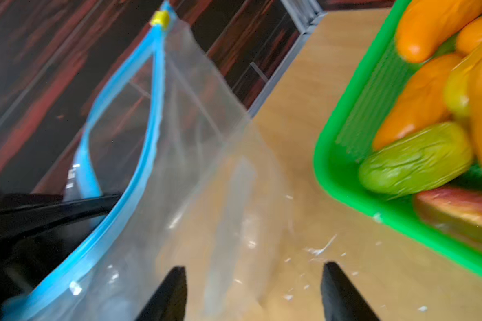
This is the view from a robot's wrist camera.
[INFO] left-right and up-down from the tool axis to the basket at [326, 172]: 0.10 metres right, 0.12 metres down.
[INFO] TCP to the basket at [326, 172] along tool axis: 0.22 metres.
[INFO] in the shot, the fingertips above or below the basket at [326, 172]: Below.
